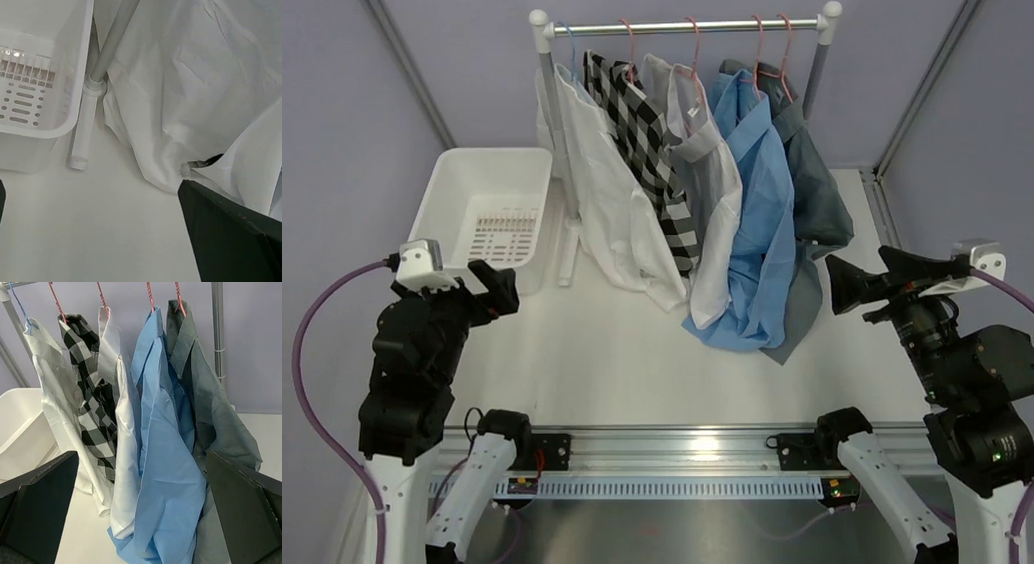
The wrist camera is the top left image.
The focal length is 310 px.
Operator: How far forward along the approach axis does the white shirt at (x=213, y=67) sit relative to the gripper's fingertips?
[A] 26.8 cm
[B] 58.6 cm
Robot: A
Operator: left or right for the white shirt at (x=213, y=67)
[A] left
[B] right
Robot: B
